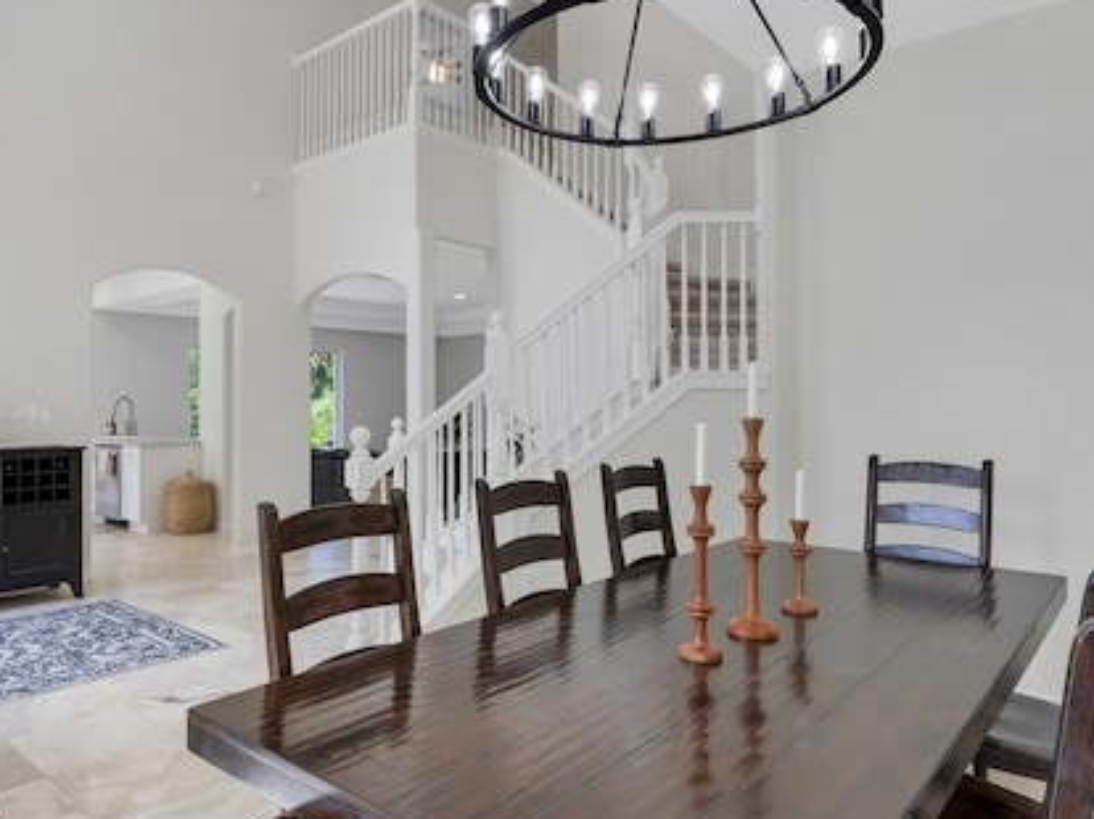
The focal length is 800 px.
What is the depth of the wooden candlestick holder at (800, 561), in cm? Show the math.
Opposite edges: (800, 518), (799, 618)
True size ~ 25.4 cm
Size in pixels = sqrt((800 - 799)**2 + (618 - 518)**2) = 100 px
Depth = focal length * true size / size in pixels = 800 * 25.4 / 100 = 203.2 cm
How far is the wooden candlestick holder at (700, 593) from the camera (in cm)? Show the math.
Opposite edges: (700, 483), (699, 667)
True size ~ 39.2 cm
Size in pixels = sqrt((700 - 699)**2 + (667 - 483)**2) = 184 px
Depth = focal length * true size / size in pixels = 800 * 39.2 / 184 = 170.4 cm
